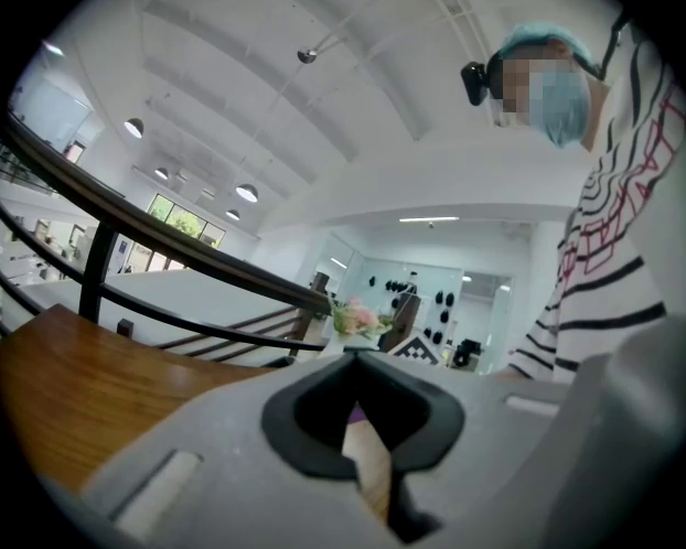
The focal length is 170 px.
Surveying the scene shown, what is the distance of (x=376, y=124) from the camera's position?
7.659 ft

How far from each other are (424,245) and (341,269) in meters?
2.142

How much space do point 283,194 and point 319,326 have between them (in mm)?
3987

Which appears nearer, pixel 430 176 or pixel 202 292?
pixel 202 292

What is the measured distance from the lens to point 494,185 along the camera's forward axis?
1.161 m

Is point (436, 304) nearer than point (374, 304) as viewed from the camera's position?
Yes

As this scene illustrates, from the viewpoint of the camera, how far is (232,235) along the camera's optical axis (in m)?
4.971

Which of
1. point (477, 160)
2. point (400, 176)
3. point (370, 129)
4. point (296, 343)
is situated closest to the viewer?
point (296, 343)

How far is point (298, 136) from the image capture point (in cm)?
289.0

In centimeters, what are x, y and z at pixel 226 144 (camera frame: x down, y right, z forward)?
(-332.9, -303.0, 315.5)

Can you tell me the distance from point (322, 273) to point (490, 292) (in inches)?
144.67

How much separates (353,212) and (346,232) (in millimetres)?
1728

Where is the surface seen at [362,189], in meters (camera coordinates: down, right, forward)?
(-1.390, 0.306, 2.510)

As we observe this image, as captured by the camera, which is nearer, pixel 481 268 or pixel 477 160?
pixel 477 160

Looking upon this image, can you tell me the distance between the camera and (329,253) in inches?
158.52

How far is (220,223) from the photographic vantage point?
15.759 ft

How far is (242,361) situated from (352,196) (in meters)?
2.747

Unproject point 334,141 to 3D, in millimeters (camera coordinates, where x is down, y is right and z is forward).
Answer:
(-2715, -188, 2865)

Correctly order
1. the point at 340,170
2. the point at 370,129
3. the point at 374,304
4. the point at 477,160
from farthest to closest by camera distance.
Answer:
the point at 374,304
the point at 340,170
the point at 370,129
the point at 477,160

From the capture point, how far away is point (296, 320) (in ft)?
7.478

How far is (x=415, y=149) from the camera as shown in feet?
7.083

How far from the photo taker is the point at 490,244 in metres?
2.778

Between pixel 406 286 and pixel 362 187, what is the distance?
2358mm
